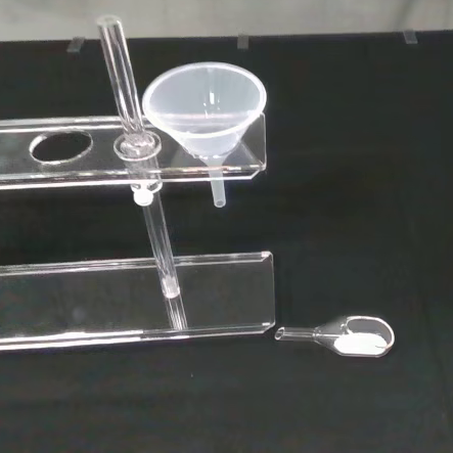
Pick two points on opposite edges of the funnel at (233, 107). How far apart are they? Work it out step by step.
Physical size ≈ 7.8 cm
Edges: (183, 147), (263, 85)
Apparent size = sqrt((263 - 183)^2 + (147 - 85)^2) = 101 px
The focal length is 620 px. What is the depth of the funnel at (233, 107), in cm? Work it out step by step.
Distance from the camera = focal length * physical size / apparent size = 620 * 7.8 / 101 = 47.9 cm
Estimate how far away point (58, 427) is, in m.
0.508
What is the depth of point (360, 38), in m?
1.011
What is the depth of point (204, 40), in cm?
99.9
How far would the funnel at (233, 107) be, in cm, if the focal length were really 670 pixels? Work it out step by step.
Distance from the camera = focal length * physical size / apparent size = 670 * 7.8 / 101 = 51.7 cm
